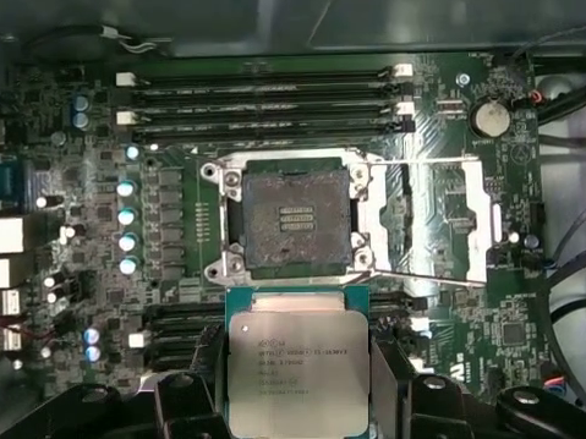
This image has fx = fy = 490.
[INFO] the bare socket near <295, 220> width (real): 2 inches.
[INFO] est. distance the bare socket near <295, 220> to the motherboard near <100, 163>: 4 inches.
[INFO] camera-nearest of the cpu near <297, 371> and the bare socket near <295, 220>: The cpu.
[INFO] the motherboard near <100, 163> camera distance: 10 inches.
